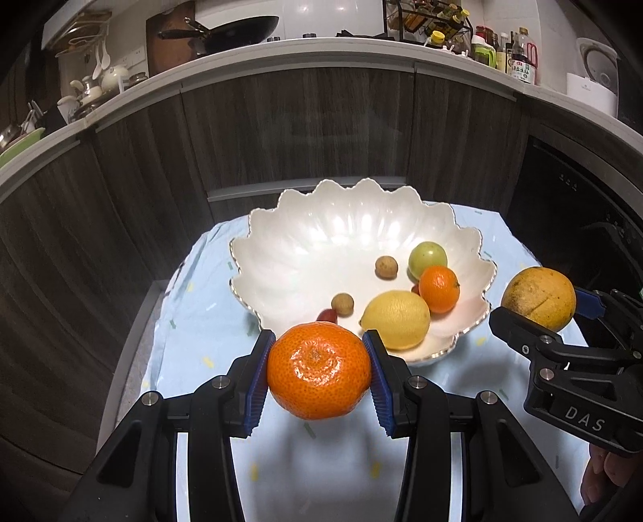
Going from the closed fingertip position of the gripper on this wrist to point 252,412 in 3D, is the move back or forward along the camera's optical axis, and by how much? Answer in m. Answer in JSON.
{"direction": "back", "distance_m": 0.063}

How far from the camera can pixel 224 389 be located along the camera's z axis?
0.070 m

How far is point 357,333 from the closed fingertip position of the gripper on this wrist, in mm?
117

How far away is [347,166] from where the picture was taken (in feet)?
2.034

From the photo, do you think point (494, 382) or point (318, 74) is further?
point (318, 74)

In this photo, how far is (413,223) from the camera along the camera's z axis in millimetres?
327

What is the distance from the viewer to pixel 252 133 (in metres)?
0.537

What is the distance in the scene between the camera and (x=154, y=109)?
43.7 cm

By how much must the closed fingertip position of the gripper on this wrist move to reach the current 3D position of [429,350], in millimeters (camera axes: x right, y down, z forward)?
(94, 31, 58)

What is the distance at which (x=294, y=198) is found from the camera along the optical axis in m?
0.332

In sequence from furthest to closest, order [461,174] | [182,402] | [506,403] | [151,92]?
[461,174]
[151,92]
[506,403]
[182,402]

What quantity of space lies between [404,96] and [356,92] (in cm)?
12.2

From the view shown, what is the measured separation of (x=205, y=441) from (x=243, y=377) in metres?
0.032

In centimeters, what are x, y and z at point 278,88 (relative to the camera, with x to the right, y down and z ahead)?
(-9.8, -44.1, 45.9)

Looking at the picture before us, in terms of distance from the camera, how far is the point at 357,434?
0.566 feet

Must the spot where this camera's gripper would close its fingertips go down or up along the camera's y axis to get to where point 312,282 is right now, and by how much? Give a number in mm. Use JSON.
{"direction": "up", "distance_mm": 24}

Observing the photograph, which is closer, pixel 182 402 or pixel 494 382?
pixel 182 402

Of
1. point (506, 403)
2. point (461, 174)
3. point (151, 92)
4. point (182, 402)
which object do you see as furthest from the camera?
point (461, 174)

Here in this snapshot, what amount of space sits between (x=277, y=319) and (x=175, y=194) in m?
0.639

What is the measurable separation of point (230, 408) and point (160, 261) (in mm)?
953

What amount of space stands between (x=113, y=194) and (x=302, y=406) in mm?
914

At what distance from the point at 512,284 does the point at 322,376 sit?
132 millimetres

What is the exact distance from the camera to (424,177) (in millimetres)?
637

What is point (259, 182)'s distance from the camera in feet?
2.103

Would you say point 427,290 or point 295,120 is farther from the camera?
point 295,120

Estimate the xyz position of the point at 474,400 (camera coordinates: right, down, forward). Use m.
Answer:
(0.053, 0.044, 0.064)

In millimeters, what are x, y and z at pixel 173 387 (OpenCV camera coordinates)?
(-147, 114, 197)
